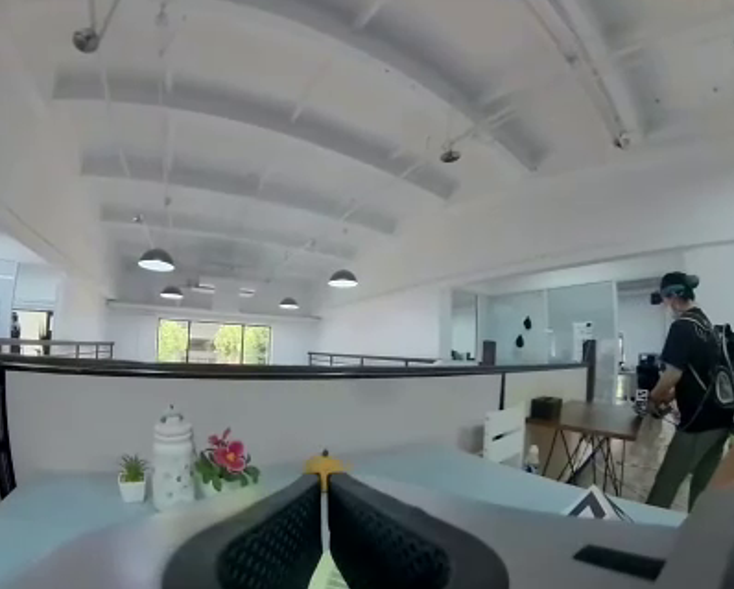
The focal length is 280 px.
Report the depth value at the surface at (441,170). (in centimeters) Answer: 409.3 centimeters
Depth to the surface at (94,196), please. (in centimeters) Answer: 321.3 centimeters
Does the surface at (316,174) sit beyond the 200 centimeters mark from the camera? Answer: yes
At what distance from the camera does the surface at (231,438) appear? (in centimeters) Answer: 56.3 centimeters
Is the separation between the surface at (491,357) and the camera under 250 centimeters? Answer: no
